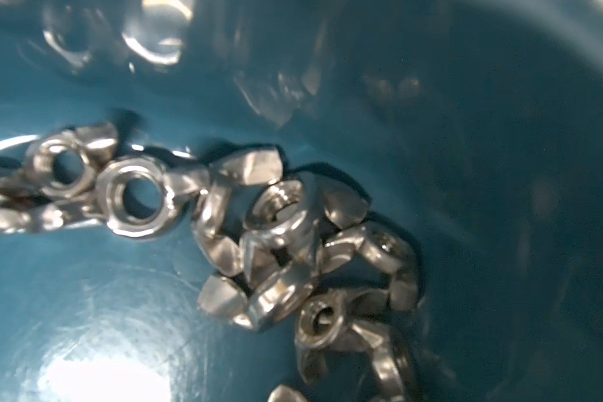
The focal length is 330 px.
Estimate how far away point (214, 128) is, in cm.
8.3
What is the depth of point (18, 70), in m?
0.070
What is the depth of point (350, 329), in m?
0.089
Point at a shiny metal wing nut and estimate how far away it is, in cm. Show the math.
Location: (92, 143)
Opposite edges: (26, 178), (117, 146)
Size in the image = sqrt((117 - 26)^2 + (178 - 146)^2) = 96 px
Real size: about 2.2 cm
Depth = focal length * real size / size in the image = 330 * 2.2 / 96 = 7.6 cm
